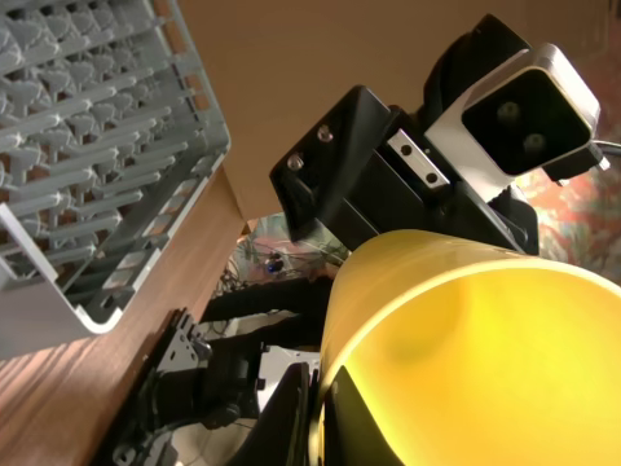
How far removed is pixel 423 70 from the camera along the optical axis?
76.4 cm

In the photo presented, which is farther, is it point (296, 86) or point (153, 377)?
point (296, 86)

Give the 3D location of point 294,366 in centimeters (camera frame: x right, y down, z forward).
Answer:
(-0.3, 2.8, 8.8)

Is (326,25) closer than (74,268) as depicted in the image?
No

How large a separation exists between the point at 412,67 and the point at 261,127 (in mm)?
308

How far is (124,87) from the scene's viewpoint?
0.568 meters

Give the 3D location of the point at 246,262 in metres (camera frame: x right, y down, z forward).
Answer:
(-0.406, 0.186, 2.697)

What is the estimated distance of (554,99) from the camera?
16.9 cm

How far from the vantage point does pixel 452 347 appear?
0.148 meters

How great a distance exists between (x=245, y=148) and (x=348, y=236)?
2.265ft

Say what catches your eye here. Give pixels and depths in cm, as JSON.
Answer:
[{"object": "cup", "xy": [502, 350], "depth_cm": 13.3}]

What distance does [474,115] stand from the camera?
0.629ft

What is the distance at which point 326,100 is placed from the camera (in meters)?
0.806

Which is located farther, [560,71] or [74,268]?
[74,268]

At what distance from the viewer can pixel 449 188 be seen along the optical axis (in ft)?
0.691

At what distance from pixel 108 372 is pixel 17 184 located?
225mm

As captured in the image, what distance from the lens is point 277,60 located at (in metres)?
0.775

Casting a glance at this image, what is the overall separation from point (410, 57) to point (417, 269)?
0.756 metres
